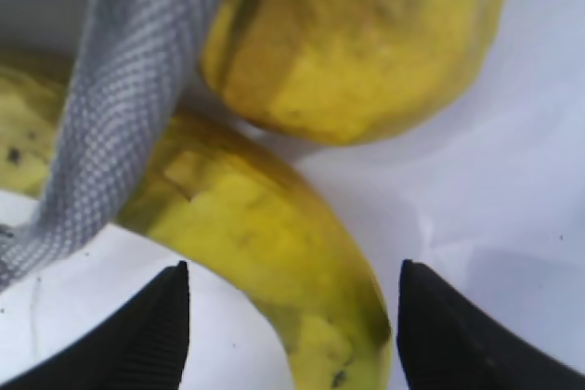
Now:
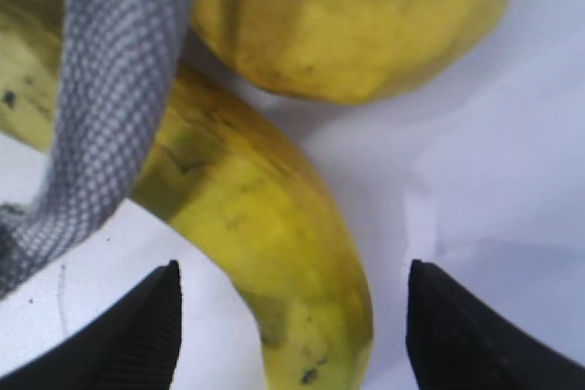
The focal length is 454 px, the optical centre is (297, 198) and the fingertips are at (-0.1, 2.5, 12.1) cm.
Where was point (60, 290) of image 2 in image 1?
[34, 302]
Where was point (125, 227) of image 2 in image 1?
[107, 246]
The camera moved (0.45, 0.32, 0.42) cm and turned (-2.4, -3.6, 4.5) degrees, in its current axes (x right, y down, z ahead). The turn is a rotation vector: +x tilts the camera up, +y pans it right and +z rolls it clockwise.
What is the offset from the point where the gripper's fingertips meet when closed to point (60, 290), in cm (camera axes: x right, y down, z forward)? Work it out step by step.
Match in image 1: (34, 302)
Lens distortion: small
With the camera's turn undone = (34, 302) rotated by (2.4, 3.6, -4.5) degrees = (81, 297)
Disparity in x = 81 - 60 = 21 px
Pixels from centre = 81 - 297 = -216 px
Depth = (focal length · move right - pixels from centre · move ahead) / disparity = (454 · 0.45 - (-216) · 0.42) / 21 = (204.3 - (-90.72)) / 21 = 295.02 / 21 = 14.0 cm
Right of the camera = (x - centre x) · depth / focal length = (60 - 297) · 14.0 / 454 = -7.3 cm
Down from the camera = (y - centre y) · depth / focal length = (290 - 198) · 14.0 / 454 = 2.8 cm
From the fingertips = (right, down, depth) - fingertips = (-7.3, 2.8, 14.0) - (-0.1, 2.5, 12.1) = (-7.2, 0.3, 1.9) cm
Between the fingers? no
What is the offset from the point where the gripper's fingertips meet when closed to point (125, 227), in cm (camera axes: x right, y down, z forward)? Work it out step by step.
Match in image 1: (107, 246)
Lens distortion: small
With the camera's turn undone = (107, 246) rotated by (2.4, 3.6, -4.5) degrees = (144, 239)
Disparity in x = 144 - 125 = 19 px
Pixels from centre = 144 - 297 = -153 px
Depth = (focal length · move right - pixels from centre · move ahead) / disparity = (454 · 0.45 - (-153) · 0.42) / 19 = (204.3 - (-64.26)) / 19 = 268.56 / 19 = 14.1 cm
Right of the camera = (x - centre x) · depth / focal length = (125 - 297) · 14.1 / 454 = -5.3 cm
Down from the camera = (y - centre y) · depth / focal length = (227 - 198) · 14.1 / 454 = 0.9 cm
From the fingertips = (right, down, depth) - fingertips = (-5.3, 0.9, 14.1) - (-0.1, 2.5, 12.1) = (-5.2, -1.6, 2.0) cm
Between the fingers? no
